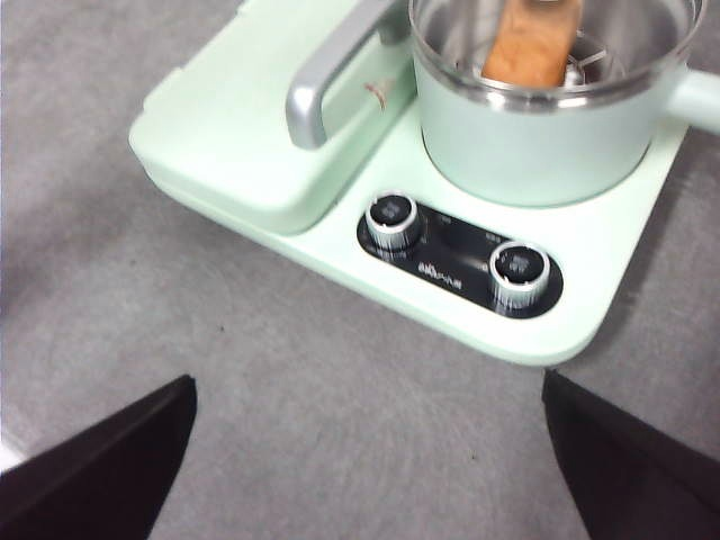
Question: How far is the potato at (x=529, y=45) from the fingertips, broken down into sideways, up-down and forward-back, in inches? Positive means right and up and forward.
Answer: [4, 3, 8]

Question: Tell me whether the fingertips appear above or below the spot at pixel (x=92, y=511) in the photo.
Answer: Above.

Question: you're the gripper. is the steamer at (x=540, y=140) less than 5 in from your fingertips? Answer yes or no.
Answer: No.

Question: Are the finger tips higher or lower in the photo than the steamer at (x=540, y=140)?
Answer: Lower.

